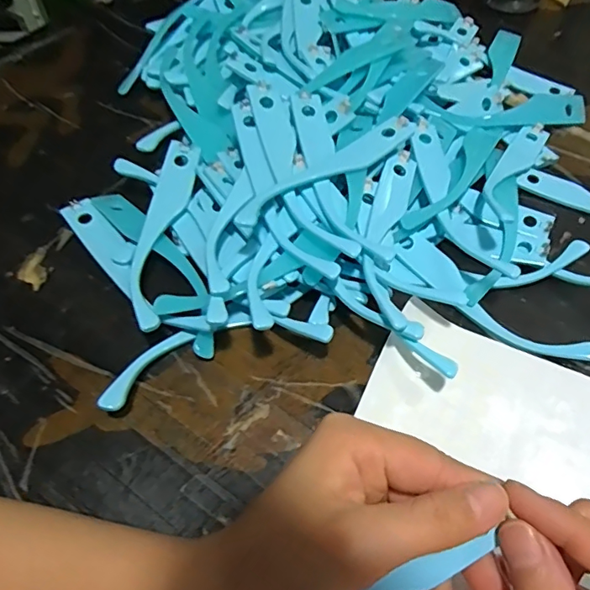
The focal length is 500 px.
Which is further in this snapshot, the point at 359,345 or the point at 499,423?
the point at 359,345

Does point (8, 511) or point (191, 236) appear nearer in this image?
point (8, 511)

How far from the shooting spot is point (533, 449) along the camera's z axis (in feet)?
0.81

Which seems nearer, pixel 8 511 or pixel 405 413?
pixel 8 511

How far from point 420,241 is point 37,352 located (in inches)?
9.09

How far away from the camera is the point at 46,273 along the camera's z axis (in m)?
0.31

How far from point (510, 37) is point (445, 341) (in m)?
0.31

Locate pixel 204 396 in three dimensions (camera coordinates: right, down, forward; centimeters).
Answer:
(-4.8, 5.6, 26.3)

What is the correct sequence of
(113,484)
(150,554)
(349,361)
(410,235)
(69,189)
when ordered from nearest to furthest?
(150,554)
(113,484)
(349,361)
(410,235)
(69,189)

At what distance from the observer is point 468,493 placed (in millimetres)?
156

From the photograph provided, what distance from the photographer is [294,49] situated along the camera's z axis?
39.5 centimetres

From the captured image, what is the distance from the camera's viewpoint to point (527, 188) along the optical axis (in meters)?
0.35

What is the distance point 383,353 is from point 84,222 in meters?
0.20

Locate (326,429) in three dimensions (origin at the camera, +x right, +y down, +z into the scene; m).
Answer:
(0.011, 0.049, 0.172)

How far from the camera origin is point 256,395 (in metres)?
0.27

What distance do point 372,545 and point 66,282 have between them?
24.5cm

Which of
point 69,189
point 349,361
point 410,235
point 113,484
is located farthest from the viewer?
point 69,189

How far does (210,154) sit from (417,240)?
14.3 cm

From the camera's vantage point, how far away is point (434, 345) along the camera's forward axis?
0.896 ft

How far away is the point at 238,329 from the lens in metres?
0.29

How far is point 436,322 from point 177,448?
157mm

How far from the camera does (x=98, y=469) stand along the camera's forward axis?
0.791 feet

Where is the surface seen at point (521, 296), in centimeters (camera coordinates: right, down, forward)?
(14.0, 0.3, 30.1)
